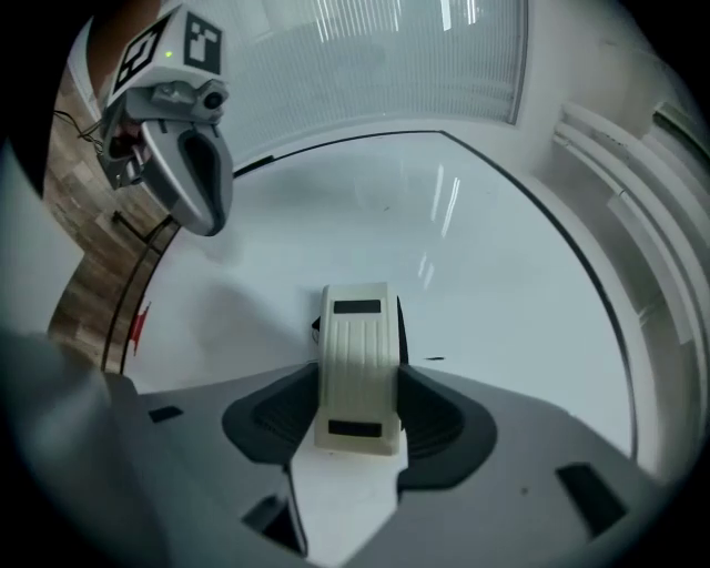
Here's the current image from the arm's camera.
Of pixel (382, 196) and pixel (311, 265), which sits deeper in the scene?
pixel (382, 196)
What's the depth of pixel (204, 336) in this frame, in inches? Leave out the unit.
6.1
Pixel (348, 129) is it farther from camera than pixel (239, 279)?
yes
